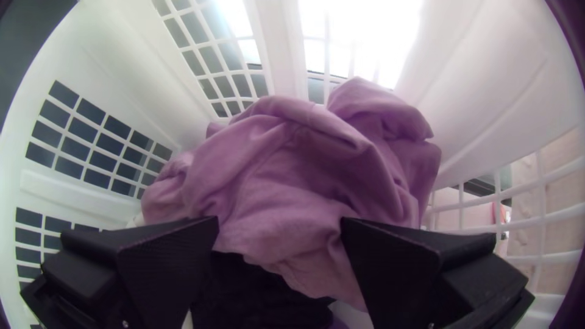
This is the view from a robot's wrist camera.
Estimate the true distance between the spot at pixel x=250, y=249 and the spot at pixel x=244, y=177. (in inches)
1.6 in.
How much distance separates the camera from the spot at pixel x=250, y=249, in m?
0.098 m.
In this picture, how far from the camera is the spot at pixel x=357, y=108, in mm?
129 mm.
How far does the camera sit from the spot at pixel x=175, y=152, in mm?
263 mm.
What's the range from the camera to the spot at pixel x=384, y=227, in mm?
72 mm.
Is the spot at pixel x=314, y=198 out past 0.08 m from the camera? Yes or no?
Yes.
